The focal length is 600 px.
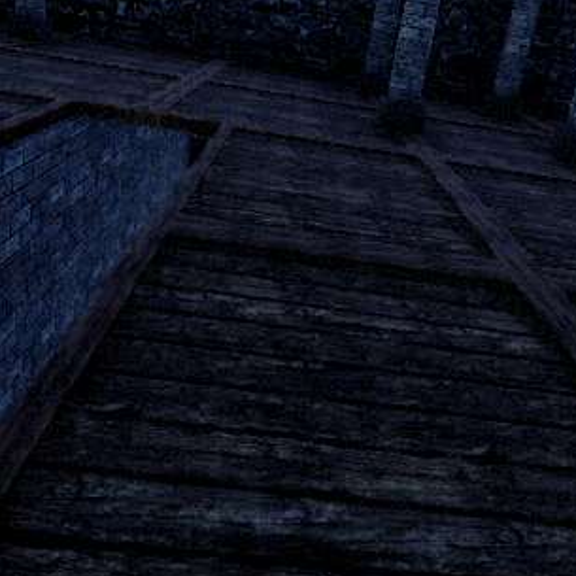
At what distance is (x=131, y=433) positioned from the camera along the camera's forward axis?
78.7 inches

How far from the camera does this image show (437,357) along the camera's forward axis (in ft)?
8.62

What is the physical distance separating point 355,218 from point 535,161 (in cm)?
402

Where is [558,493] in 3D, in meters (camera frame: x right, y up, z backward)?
(0.85, -0.62, -2.01)

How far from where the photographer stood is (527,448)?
2.18 m

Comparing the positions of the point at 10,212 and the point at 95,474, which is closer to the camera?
the point at 95,474

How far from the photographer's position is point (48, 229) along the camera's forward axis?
593cm

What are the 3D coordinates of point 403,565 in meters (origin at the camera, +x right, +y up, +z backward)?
(0.30, -0.68, -1.71)

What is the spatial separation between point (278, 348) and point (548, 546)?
1.15 meters

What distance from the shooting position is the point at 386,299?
306cm

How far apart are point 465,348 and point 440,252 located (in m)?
1.05

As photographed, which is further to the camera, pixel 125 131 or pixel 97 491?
pixel 125 131

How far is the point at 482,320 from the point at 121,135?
604 centimetres

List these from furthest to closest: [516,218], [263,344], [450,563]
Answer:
1. [516,218]
2. [263,344]
3. [450,563]

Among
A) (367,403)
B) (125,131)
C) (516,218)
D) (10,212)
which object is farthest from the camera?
(125,131)

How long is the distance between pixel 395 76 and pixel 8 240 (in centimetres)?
466

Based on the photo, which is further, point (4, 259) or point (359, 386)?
point (4, 259)

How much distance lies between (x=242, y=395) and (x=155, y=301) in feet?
2.37

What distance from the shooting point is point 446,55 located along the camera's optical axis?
11766 mm

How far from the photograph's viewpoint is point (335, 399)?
2283mm

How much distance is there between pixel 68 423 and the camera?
200cm

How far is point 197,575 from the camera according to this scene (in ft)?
5.29

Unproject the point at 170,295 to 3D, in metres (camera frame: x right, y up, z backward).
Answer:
(-0.51, -0.01, -2.79)
